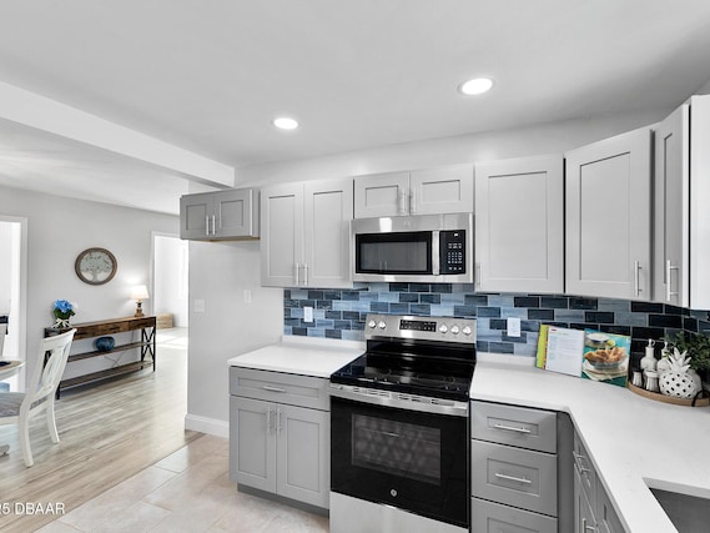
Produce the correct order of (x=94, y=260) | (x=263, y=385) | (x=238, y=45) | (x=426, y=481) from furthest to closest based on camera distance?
(x=94, y=260)
(x=263, y=385)
(x=426, y=481)
(x=238, y=45)

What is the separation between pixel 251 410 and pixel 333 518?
0.79 meters

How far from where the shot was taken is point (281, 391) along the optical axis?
7.43 ft

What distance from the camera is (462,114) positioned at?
82.8 inches

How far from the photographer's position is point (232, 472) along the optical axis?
2.44m

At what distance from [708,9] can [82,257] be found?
5985mm

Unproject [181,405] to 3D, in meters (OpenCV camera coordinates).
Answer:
(-1.89, 1.51, 4.11)

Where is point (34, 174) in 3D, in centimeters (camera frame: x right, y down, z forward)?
(-300, -87, 355)

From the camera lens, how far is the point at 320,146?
8.79 feet

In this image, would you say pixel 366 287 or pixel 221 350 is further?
pixel 221 350

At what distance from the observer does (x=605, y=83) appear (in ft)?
5.68

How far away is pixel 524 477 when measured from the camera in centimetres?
169

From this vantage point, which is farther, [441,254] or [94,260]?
[94,260]

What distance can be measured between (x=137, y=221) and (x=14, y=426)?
2.95 m

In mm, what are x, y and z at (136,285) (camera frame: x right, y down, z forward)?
(-3210, 274, 5554)

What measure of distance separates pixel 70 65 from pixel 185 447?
2803 mm

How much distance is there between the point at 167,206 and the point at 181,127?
330cm

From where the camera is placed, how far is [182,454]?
2999 mm

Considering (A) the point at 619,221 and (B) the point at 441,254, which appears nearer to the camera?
(A) the point at 619,221

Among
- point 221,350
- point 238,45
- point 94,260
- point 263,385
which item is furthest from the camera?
point 94,260

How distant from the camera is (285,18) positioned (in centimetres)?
131

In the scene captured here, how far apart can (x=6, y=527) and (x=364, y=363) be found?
225 centimetres

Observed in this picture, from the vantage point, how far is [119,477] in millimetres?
2679
